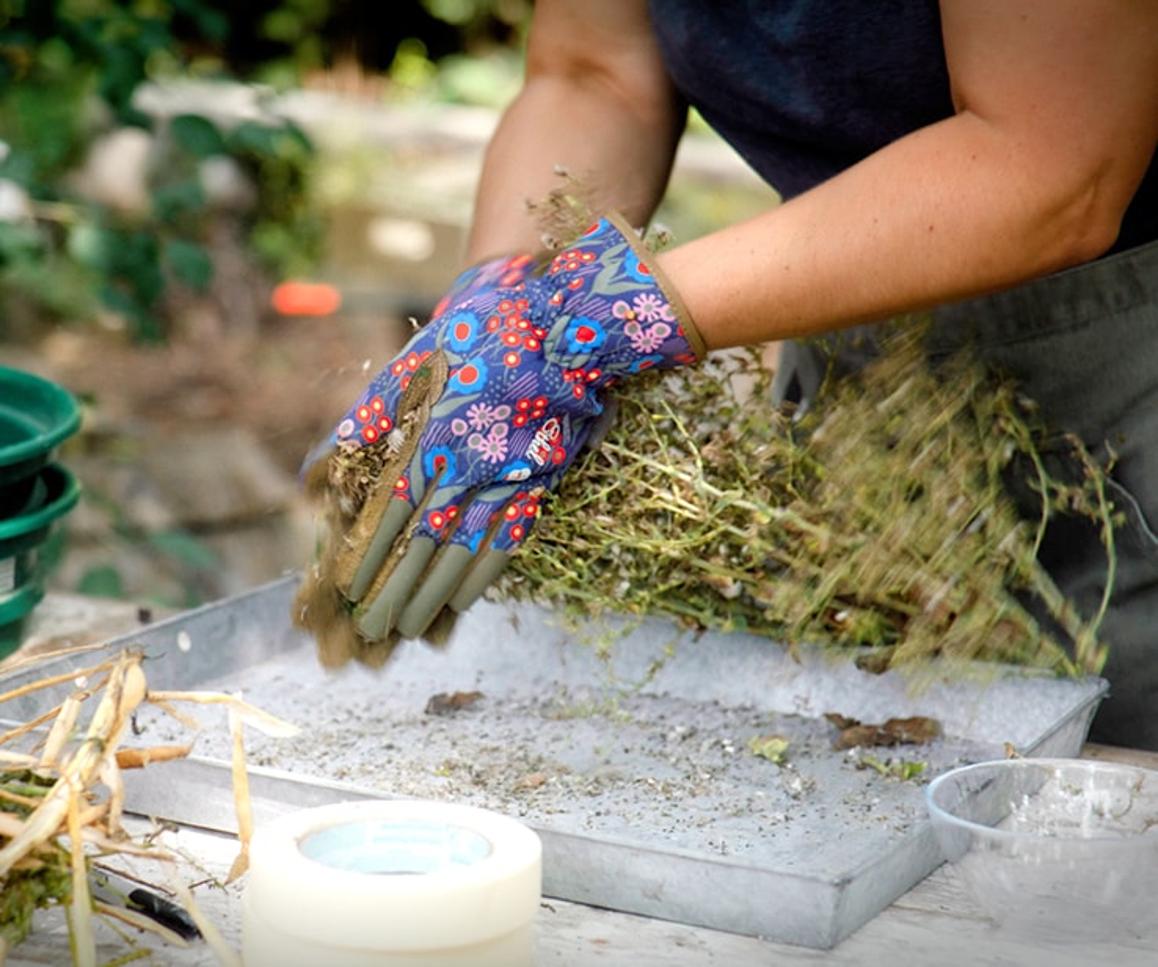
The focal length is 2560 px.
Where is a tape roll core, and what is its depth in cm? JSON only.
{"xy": [393, 886], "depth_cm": 100.2}
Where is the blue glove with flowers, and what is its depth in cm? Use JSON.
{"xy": [480, 430], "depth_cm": 132.5}
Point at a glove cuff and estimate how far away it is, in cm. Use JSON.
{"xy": [661, 284], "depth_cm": 130.6}
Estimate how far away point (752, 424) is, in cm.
135.3
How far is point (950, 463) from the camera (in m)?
1.33
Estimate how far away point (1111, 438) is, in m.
1.46
